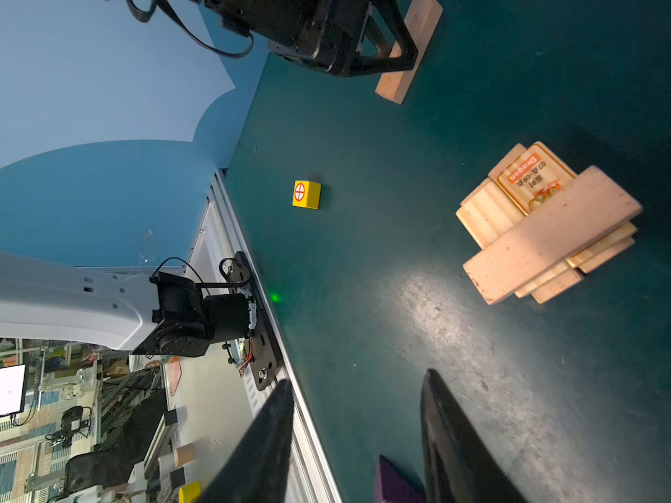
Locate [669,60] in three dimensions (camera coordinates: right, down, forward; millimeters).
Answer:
(166, -88, 127)

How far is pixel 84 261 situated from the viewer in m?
0.63

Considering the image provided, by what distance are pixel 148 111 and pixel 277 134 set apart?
0.791 ft

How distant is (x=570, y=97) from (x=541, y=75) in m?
0.02

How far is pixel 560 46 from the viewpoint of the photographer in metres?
0.16

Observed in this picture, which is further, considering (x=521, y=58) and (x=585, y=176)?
(x=521, y=58)

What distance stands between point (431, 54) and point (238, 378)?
0.49m

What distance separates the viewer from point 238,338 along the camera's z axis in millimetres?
421

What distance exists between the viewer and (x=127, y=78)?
428 mm

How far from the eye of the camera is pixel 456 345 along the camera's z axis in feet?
0.69

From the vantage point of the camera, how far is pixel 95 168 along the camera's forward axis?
0.50m

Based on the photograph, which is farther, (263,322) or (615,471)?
(263,322)

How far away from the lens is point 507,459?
185 mm

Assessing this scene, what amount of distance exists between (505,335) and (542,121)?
130 millimetres

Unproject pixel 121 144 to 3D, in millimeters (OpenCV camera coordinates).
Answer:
(-371, -175, 491)

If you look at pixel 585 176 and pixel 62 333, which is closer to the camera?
pixel 585 176

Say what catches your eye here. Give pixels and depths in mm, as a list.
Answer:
- orange-printed plank (528, 175): 150 mm

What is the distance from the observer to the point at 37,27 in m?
0.35
